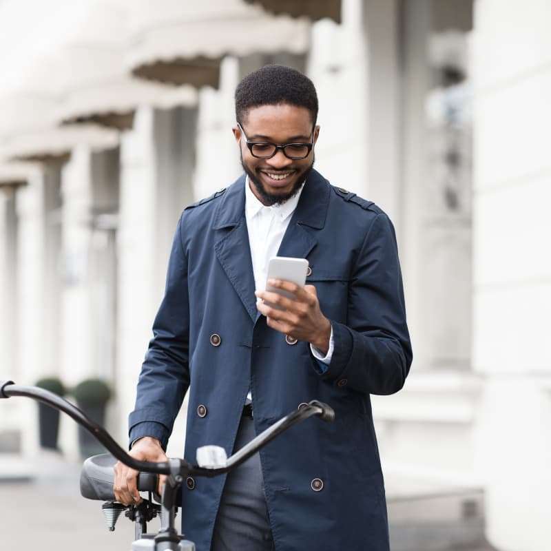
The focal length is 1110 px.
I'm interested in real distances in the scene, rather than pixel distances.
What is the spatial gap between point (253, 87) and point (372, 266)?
0.44 m

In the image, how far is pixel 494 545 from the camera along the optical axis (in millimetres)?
6188

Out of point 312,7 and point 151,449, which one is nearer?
point 151,449

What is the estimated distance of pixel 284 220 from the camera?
2402 millimetres

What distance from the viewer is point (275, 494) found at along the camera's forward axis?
7.39 ft

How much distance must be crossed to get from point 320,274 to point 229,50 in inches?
291

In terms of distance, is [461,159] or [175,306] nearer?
[175,306]

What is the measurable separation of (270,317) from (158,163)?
10.5 m

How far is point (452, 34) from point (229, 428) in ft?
19.4

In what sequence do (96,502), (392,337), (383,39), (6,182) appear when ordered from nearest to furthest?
(392,337), (383,39), (96,502), (6,182)

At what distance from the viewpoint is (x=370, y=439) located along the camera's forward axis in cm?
233

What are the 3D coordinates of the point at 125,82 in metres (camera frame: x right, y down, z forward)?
(-1.61, -2.07, 12.01)

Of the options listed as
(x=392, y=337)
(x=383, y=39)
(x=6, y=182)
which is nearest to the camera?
(x=392, y=337)

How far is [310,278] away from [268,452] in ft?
1.20

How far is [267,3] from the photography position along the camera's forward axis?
8102mm

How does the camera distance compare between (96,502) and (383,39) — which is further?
(96,502)

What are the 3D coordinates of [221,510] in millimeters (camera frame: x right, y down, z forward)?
(-112, 488, 2318)

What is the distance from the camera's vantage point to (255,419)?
2.27m

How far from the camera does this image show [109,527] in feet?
7.66

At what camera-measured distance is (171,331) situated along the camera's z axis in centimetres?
252

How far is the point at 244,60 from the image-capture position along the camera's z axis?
1015 centimetres

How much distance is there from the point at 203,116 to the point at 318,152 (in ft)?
10.3

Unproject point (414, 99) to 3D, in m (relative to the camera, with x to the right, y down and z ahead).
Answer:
(0.97, -1.22, 7.76)
